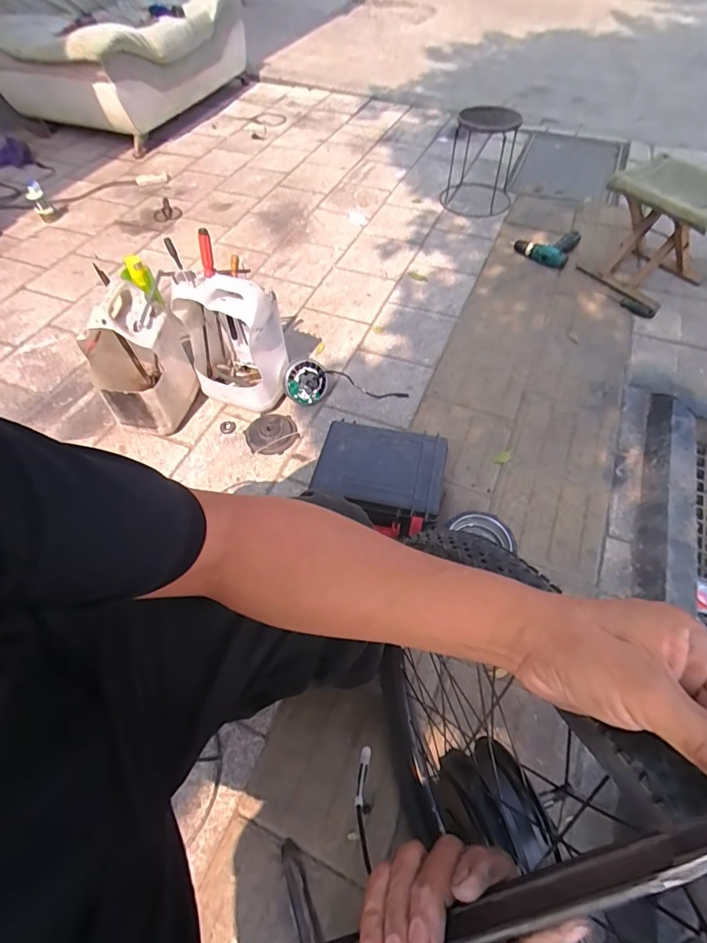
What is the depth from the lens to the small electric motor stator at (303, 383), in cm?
116.8
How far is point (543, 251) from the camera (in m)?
1.508
